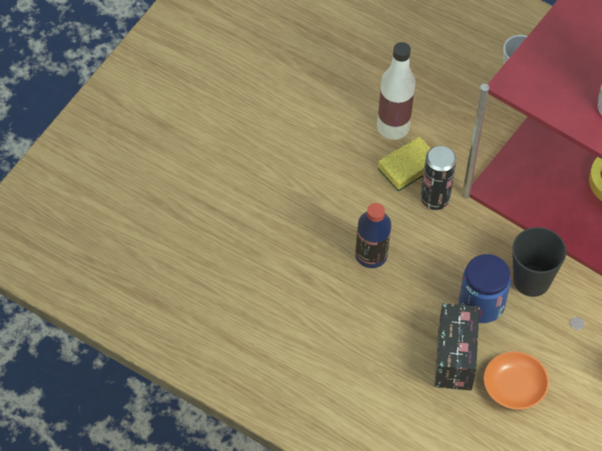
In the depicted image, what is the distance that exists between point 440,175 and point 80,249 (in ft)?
2.098

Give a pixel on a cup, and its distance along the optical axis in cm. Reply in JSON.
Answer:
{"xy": [536, 260], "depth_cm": 349.9}

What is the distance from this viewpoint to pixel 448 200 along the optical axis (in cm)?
355.8

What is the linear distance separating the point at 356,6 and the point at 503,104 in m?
0.350

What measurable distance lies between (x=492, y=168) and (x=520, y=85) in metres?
0.316

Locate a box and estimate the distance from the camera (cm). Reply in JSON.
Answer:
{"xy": [457, 346], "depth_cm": 333.8}

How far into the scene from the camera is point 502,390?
3378 mm

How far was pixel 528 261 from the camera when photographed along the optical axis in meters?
3.502

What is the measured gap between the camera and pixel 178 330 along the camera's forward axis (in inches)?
134.95

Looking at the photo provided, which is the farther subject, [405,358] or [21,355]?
[21,355]

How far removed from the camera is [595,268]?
137.92 inches

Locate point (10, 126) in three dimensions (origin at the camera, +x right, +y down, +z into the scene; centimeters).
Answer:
(-68.9, -23.4, 477.2)

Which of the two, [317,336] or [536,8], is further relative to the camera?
[536,8]

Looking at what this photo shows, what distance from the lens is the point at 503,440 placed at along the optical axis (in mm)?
3332

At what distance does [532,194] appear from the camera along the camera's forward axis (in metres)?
3.581

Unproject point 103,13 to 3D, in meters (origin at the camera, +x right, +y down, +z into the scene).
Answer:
(-0.486, -0.522, 4.960)

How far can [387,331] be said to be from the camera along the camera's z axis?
11.276 feet

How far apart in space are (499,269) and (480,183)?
0.840ft

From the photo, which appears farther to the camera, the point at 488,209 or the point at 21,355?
the point at 21,355
